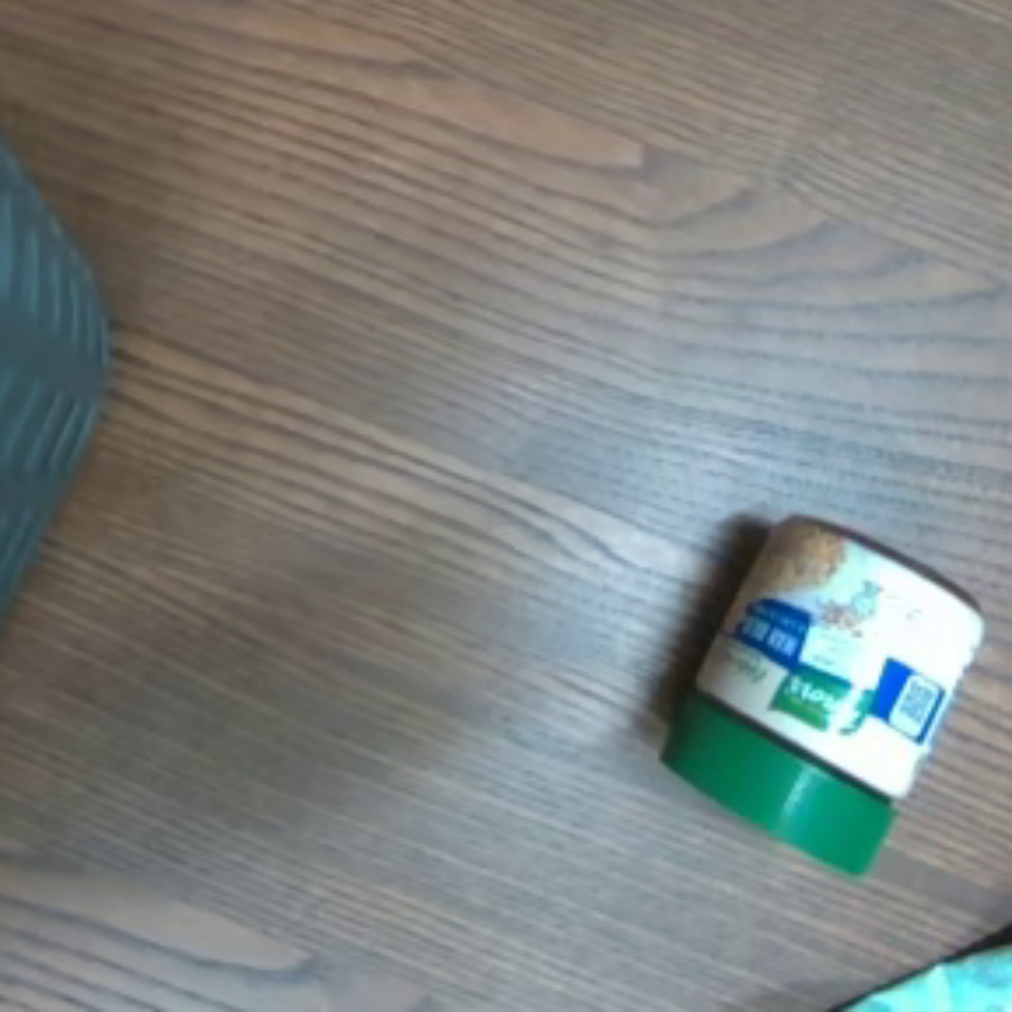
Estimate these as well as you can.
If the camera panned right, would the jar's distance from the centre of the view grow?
No
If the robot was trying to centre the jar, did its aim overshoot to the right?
No
